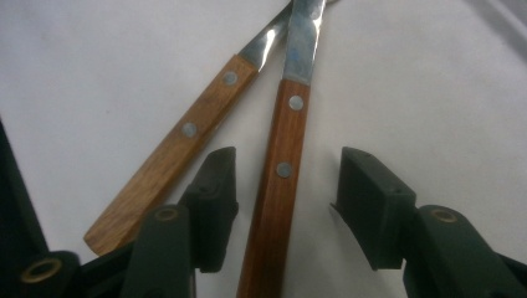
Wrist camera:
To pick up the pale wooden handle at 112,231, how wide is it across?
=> 0.6 inches
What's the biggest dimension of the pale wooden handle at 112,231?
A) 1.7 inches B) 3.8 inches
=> B) 3.8 inches
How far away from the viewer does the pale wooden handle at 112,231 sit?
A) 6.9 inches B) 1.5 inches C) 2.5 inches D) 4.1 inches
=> D) 4.1 inches
